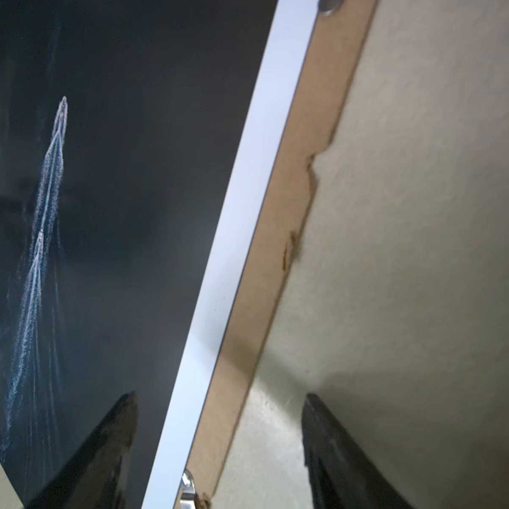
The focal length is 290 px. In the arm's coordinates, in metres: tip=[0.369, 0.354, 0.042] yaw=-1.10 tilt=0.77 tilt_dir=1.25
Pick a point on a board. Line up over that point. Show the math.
Board: pixel (275, 211)
Spot straight below the gripper: (248, 390)
Offset right in the image ≈ 0.014 m
Offset up in the image ≈ 0.065 m
Image right, in the arm's axes = (cos(yaw), sin(yaw)) = (cos(-1.10), sin(-1.10)) = (0.454, -0.891)
Image up, in the arm's axes = (-sin(yaw), cos(yaw)) = (0.891, 0.454)
Move = offset right × image right + offset up × image up = 0.014 × (0.454, -0.891) + 0.065 × (0.891, 0.454) = (0.064, 0.017) m
Goal = tip + move = (0.369, 0.354) + (0.064, 0.017) = (0.433, 0.371) m
Length of the move = √(0.064² + 0.017²) = 0.066 m
Lined up before moving (within 0.02 m)? 0.066 ≥ 0.02, so no
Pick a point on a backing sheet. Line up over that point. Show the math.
Backing sheet: pixel (275, 246)
Spot straight below the gripper: (248, 390)
Offset right in the image ≈ 0.013 m
Offset up in the image ≈ 0.053 m
Image right, in the arm's axes = (cos(yaw), sin(yaw)) = (cos(-1.10), sin(-1.10)) = (0.454, -0.891)
Image up, in the arm's axes = (-sin(yaw), cos(yaw)) = (0.891, 0.454)
Move = offset right × image right + offset up × image up = 0.013 × (0.454, -0.891) + 0.053 × (0.891, 0.454) = (0.053, 0.012) m
Goal = tip + move = (0.369, 0.354) + (0.053, 0.012) = (0.422, 0.366) m
Length of the move = √(0.053² + 0.012²) = 0.054 m
Lined up before moving (within 0.02 m)? 0.054 ≥ 0.02, so no
